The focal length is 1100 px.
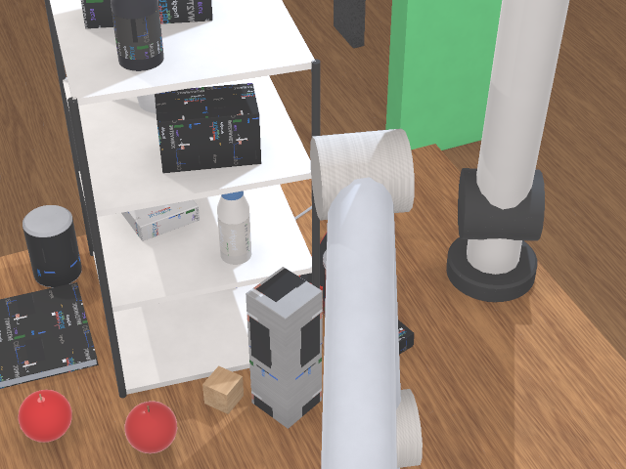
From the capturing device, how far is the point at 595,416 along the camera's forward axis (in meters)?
1.492

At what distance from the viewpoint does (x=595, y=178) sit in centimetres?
317.8

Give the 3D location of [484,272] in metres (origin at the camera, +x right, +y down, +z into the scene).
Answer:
(0.259, 0.057, 1.661)

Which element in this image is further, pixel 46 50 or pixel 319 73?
pixel 46 50

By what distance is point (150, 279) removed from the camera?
145.4 cm

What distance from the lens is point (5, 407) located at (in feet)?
4.943

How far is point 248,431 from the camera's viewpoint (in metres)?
1.474

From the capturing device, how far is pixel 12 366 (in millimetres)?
1545

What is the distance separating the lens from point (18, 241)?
2.970 metres

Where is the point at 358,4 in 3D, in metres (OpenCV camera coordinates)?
(0.150, -0.759, 3.624)

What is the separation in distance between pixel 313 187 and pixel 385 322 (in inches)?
8.48

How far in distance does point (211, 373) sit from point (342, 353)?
50.5 cm

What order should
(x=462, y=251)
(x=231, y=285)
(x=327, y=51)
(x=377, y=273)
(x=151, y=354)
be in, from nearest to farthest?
1. (x=377, y=273)
2. (x=231, y=285)
3. (x=151, y=354)
4. (x=462, y=251)
5. (x=327, y=51)

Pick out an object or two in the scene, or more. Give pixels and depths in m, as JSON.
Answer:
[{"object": "bottle", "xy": [234, 228], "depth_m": 1.435}, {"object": "can", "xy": [52, 245], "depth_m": 1.631}]

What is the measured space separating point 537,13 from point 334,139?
1.113 feet

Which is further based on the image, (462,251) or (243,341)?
(462,251)

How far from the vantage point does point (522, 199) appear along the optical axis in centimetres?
157.0

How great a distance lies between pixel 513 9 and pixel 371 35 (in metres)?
2.500
